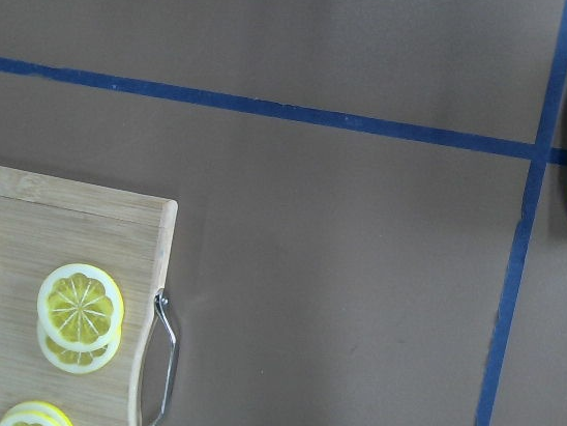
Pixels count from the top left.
Compute the depth of the spot at pixel 170,2 in camera coordinates.
Approx. 32.9 cm.
Give the depth of the spot at pixel 188,339 relative to the camera.
Approx. 33.9 cm.
What distance is the spot at pixel 273,77 from the camera at?
Approx. 32.3 cm.
Compute the norm of the vector from the spot at pixel 273,77 to the spot at pixel 60,281.
Approx. 19.8 cm.
How far into the scene is the spot at pixel 103,133, counting from the camera?
Approx. 33.9 cm.
Along the viewing direction, how far away is the spot at pixel 452,201?
Approx. 31.2 cm.
